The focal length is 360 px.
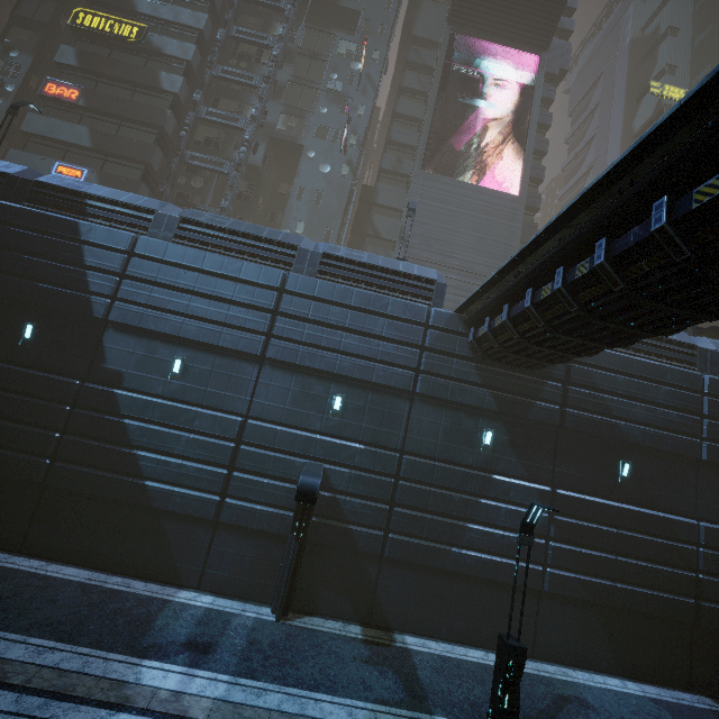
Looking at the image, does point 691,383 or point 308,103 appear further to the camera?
point 308,103

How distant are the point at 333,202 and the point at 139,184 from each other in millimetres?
13679

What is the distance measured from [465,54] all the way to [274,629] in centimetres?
6804

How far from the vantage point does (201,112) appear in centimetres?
2733

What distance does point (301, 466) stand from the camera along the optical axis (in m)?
13.1

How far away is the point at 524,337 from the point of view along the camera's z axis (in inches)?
438

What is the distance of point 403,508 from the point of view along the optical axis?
13328 mm

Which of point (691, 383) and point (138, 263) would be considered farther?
point (691, 383)

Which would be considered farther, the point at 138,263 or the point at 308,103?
the point at 308,103

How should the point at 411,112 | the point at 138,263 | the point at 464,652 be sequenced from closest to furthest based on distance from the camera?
the point at 464,652 < the point at 138,263 < the point at 411,112

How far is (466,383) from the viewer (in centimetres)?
1441

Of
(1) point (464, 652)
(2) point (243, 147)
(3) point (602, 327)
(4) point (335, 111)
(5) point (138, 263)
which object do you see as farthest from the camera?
(4) point (335, 111)

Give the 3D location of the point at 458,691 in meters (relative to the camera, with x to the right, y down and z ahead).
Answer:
(2.80, 9.35, 10.12)

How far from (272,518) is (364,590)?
413 centimetres

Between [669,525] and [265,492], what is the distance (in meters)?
15.4

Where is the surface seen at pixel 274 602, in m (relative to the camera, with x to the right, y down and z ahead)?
(-2.82, 8.09, 11.95)

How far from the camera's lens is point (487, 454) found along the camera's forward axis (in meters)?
14.0

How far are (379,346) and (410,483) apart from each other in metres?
5.31

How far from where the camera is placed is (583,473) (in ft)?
46.5

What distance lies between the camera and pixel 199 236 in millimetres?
14797

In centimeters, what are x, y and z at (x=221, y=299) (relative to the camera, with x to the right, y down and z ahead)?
(-537, -234, 1402)

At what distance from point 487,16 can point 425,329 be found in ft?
110

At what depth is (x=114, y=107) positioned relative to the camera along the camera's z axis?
2559 centimetres
